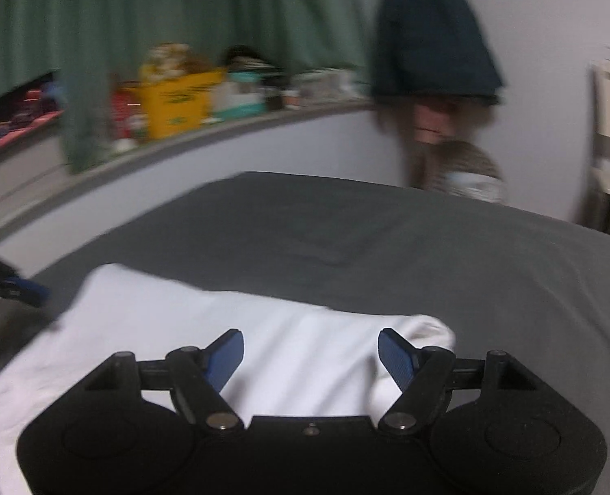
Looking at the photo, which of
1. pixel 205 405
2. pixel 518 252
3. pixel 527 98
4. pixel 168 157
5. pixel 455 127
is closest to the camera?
pixel 205 405

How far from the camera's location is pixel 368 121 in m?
1.276

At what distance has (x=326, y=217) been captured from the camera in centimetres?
46.9

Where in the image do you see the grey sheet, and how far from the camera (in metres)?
(387,246), 0.364 metres

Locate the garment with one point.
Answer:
(285, 354)

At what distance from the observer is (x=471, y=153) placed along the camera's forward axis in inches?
53.31

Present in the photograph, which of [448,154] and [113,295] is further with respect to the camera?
[448,154]

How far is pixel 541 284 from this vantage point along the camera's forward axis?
0.247 m

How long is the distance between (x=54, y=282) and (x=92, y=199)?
0.742ft

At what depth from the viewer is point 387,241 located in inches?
14.76

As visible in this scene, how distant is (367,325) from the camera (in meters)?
0.236

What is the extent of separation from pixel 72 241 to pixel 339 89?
1.123 m

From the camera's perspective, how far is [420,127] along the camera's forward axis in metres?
1.186

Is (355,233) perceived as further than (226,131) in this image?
No

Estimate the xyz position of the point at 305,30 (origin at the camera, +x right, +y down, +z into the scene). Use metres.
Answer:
(-0.004, -1.025, 1.164)

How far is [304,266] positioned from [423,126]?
3.666 ft

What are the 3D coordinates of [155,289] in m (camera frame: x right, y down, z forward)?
(-0.189, 0.051, 0.350)

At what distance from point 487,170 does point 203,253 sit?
148.3 centimetres

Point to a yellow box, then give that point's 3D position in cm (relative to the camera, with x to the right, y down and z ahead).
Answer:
(176, 104), at (-49.4, -55.8, 100.5)

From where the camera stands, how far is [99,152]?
3.264ft
